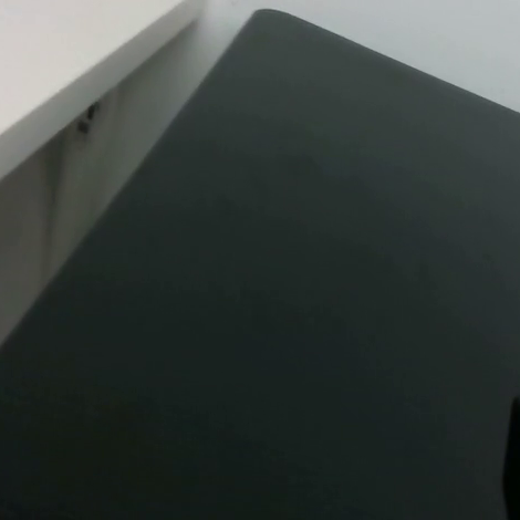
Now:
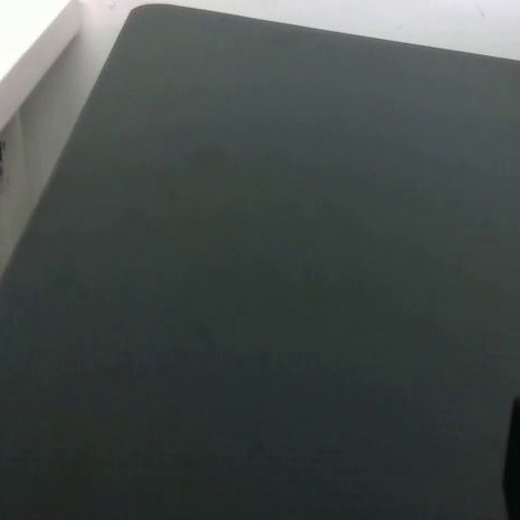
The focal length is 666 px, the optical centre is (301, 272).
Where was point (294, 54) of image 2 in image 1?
[399, 90]
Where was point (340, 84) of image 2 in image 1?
[437, 129]
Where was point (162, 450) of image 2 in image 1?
[218, 426]
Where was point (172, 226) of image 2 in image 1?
[260, 218]
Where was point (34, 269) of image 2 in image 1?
[128, 223]
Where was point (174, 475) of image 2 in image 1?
[226, 452]
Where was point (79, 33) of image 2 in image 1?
[197, 20]
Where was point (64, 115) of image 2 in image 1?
[160, 93]
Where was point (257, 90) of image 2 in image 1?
[359, 114]
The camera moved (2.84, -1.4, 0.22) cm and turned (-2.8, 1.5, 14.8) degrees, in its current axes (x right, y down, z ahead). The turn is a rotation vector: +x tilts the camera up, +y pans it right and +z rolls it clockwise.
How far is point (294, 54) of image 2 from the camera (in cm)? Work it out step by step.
Match in image 1: (399, 90)
Lens distortion: small
Corrected for the turn = (399, 90) rotated by (2.8, -1.5, -14.8) degrees = (328, 38)
Parallax in x = 328 - 294 = 34 px
Pixels from centre = 328 - 301 = 27 px
Depth = (focal length * move right - pixels from centre * move ahead) / parallax = (666 * 2.84 - 27 * 0.22) / 34 = (1891.44 - 5.94) / 34 = 1885.5 / 34 = 55.5 cm
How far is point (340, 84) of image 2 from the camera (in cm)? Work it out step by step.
Match in image 1: (437, 129)
Lens distortion: small
Corrected for the turn = (437, 129) rotated by (2.8, -1.5, -14.8) degrees = (375, 67)
Parallax in x = 375 - 340 = 35 px
Pixels from centre = 375 - 301 = 74 px
Depth = (focal length * move right - pixels from centre * move ahead) / parallax = (666 * 2.84 - 74 * 0.22) / 35 = (1891.44 - 16.28) / 35 = 1875.16 / 35 = 53.6 cm
